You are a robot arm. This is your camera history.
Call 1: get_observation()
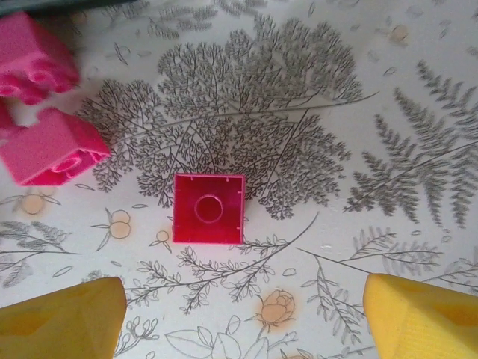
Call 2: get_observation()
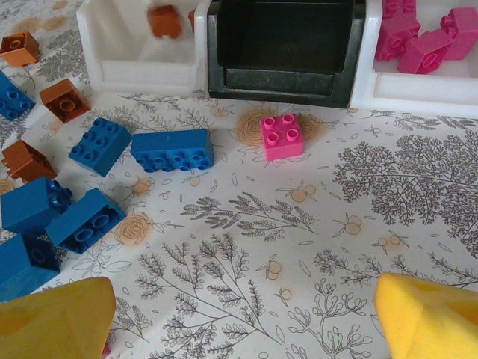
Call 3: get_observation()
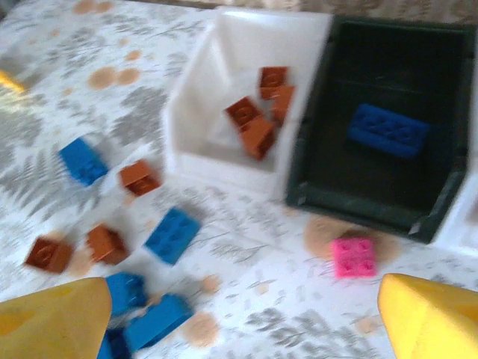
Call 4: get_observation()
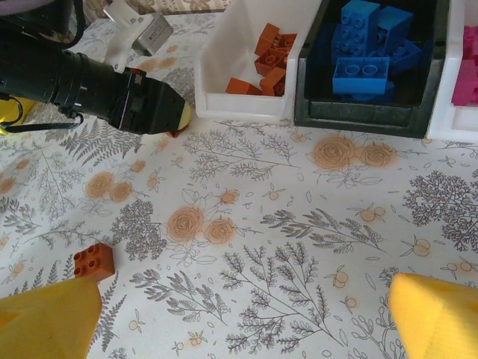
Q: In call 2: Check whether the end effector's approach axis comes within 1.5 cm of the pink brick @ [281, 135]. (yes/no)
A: No
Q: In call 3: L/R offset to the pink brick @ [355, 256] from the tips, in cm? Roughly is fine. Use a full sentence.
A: In the left-right direction, the pink brick @ [355, 256] is displaced from the claw by 9 cm to the right.
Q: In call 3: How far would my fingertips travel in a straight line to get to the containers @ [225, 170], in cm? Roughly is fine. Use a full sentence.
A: The gap between the jaw tips and the containers @ [225, 170] is about 18 cm.
